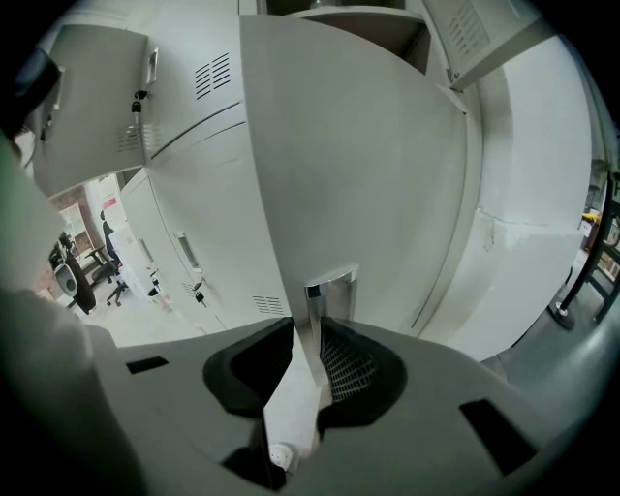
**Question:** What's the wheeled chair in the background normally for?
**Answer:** It's for sitting on, usually while working at a desk.

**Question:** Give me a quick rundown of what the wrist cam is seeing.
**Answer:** The gripper is up close to a bank of light grey metal lockers, with its dark jaws near a recessed door handle. Some locker doors are swung open and keys hang from some of the locks. An office-like area with a desk chair shows in the background on the left.

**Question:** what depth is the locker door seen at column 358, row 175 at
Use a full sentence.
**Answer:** From the lens, the locker door seen at column 358, row 175 is about 16.5 cm away.

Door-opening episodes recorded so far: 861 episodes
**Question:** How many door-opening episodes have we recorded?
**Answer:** 861 episodes

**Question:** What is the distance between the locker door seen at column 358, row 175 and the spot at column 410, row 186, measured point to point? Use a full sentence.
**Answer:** The 3D distance between the locker door seen at column 358, row 175 and the spot at column 410, row 186 comes to 6.9 cm.

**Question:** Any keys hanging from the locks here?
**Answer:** Yes, there are keys hanging from locks on the left side.

